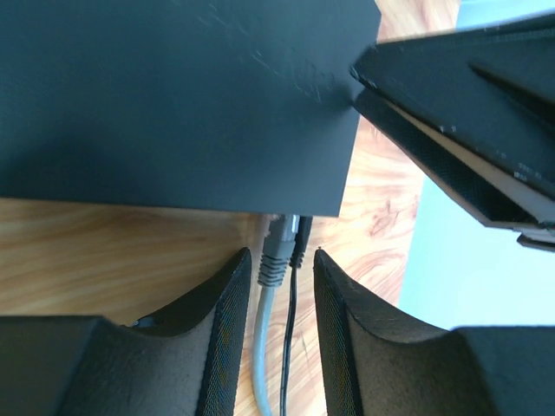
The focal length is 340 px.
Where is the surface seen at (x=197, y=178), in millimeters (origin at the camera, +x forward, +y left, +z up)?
(86, 22, 8)

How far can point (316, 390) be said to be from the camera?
10.60 inches

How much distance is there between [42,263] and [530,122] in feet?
0.454

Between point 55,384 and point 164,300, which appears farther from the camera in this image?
point 164,300

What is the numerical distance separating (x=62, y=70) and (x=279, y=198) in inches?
2.99

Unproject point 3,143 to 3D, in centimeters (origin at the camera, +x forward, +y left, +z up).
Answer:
(5.1, 4.3, 1.0)

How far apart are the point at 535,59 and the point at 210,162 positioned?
0.326ft

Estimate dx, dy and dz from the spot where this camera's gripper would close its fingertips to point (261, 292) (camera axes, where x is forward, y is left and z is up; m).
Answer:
(0.006, 0.009, -0.017)

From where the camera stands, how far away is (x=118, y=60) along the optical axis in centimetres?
6.2

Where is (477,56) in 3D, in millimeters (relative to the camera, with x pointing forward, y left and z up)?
(104, -60, 48)

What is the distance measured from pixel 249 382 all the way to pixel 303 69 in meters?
0.156

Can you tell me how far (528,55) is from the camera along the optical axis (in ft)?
0.327

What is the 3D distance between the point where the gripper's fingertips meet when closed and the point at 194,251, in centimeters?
4.0

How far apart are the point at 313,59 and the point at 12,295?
11.1 centimetres

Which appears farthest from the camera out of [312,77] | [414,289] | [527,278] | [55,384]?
[414,289]

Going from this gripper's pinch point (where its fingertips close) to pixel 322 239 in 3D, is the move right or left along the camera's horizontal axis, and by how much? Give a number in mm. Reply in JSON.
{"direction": "right", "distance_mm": 26}

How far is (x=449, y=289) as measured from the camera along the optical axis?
18.88 inches

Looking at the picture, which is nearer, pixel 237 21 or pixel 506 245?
pixel 237 21

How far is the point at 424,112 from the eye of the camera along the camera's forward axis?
0.105 metres

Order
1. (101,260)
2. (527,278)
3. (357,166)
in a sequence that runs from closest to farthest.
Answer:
1. (101,260)
2. (357,166)
3. (527,278)

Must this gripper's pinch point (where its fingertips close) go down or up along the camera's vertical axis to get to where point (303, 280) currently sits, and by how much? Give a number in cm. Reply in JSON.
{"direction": "down", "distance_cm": 2.3}

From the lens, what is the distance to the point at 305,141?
0.125 meters

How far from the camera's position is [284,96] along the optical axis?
10.8 centimetres

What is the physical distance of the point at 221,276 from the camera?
0.107 metres

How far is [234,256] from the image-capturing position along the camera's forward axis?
13.0 centimetres

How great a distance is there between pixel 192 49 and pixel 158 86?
0.013 meters
